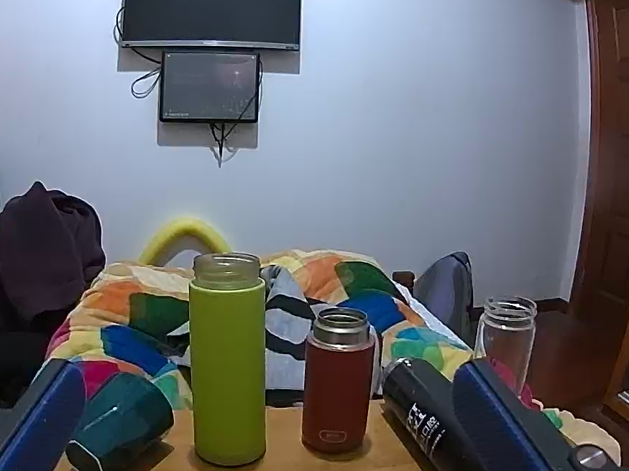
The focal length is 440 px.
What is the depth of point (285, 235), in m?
1.960
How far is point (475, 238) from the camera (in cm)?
210.3
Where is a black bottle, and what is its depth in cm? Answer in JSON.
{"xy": [443, 438], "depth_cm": 31.1}
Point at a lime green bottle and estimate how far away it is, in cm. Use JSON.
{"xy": [228, 359], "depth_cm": 33.9}
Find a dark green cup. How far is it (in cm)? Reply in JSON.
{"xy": [119, 431], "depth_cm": 31.7}
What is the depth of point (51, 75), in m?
1.651
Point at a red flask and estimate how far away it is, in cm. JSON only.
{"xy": [338, 380], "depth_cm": 35.9}
